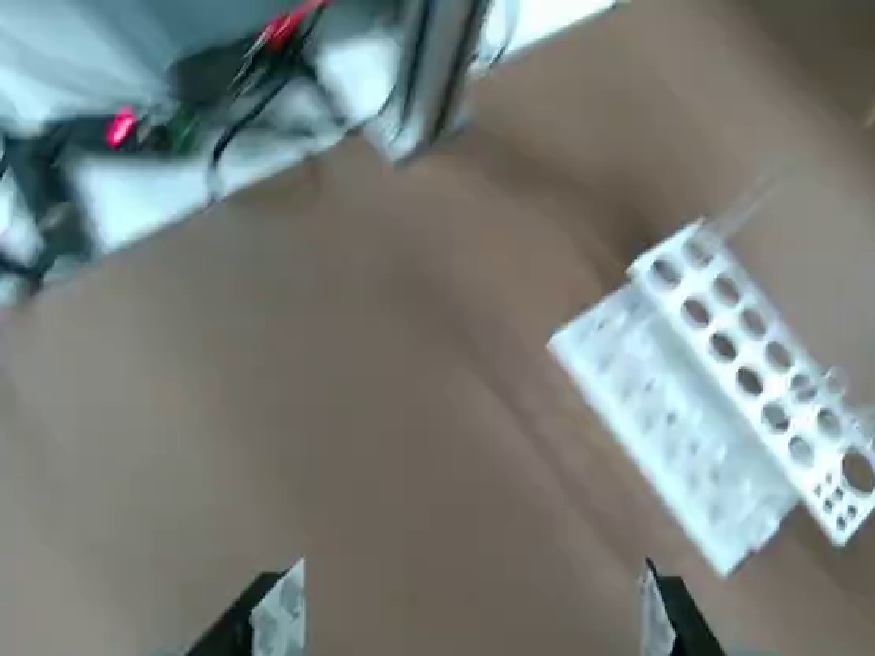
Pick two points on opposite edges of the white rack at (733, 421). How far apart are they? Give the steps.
Real size ≈ 27.3 cm
Opposite edges: (625, 285), (852, 532)
Size in pixels = √((852 − 625)² + (532 − 285)²) = 335 px
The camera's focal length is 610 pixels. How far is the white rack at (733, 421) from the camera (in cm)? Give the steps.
Distance from the camera = focal length × real size / size in pixels = 610 × 27.3 / 335 = 49.7 cm
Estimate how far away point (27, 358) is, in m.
0.368
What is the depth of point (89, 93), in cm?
42.8
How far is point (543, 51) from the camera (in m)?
0.567
